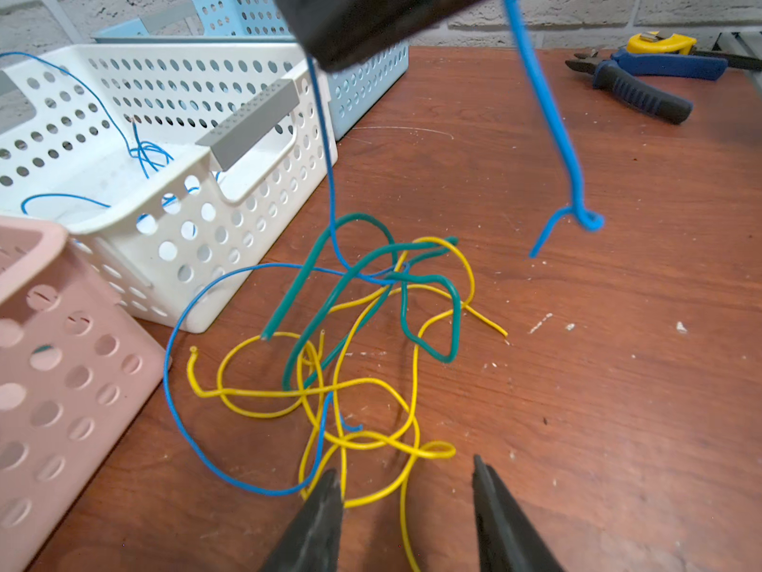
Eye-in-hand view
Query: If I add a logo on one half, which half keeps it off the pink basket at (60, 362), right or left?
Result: right
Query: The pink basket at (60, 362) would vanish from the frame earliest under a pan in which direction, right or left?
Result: right
